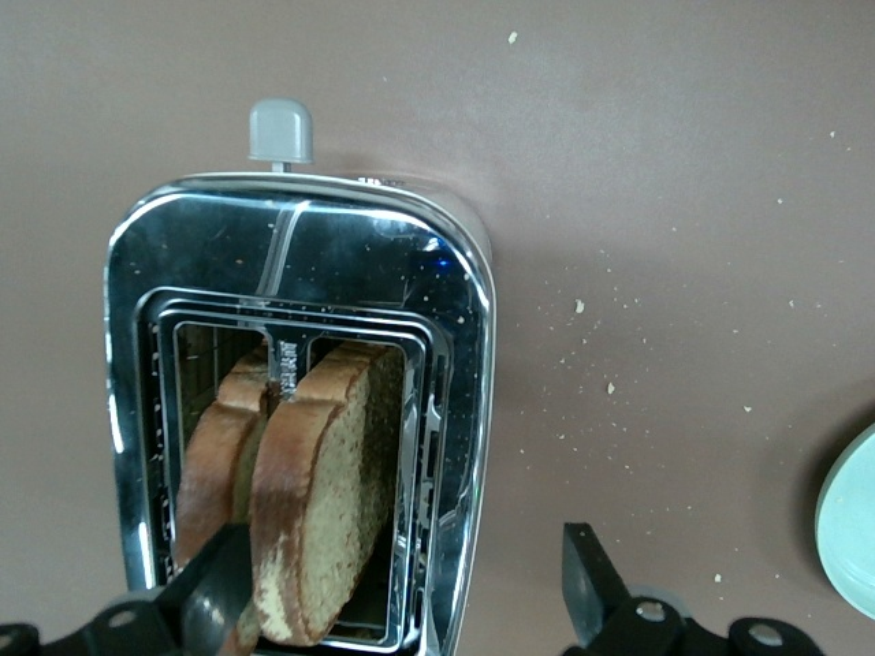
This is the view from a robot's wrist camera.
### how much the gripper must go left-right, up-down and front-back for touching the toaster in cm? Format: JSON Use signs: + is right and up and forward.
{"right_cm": -6.5, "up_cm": 8.5, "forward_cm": 2.9}

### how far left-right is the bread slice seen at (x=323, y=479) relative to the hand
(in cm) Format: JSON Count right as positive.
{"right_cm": -3.0}

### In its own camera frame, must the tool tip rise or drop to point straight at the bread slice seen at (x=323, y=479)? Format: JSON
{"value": "up"}

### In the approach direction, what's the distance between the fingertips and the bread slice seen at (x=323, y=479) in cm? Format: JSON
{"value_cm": 1.6}

